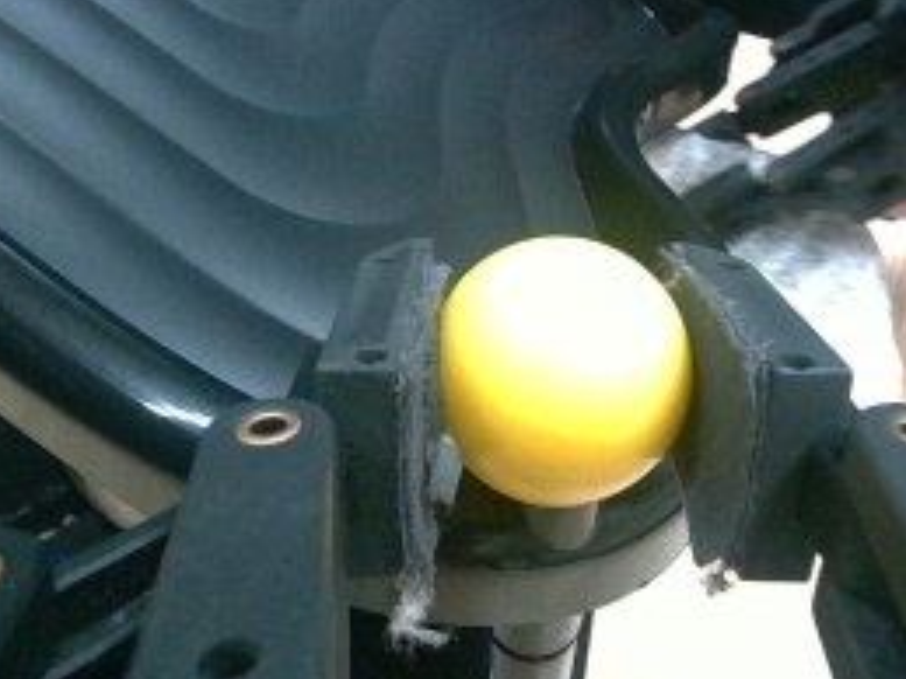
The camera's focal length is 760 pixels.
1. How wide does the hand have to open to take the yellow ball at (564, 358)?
~1.1 in
